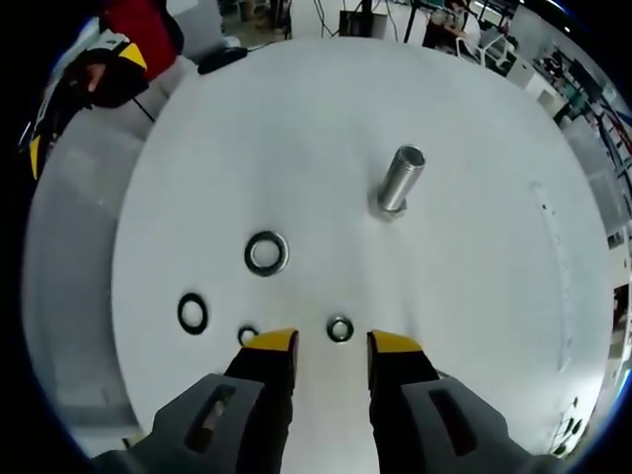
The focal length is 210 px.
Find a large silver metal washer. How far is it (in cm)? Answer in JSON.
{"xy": [267, 252], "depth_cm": 15.6}
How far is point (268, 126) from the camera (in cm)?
19.8
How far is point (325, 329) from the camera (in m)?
0.14
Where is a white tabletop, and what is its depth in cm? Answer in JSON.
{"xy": [474, 326], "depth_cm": 13.4}
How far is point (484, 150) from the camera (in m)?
0.19
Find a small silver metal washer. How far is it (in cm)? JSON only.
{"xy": [341, 329], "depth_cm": 13.9}
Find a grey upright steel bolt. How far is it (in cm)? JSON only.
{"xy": [398, 183], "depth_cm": 12.3}
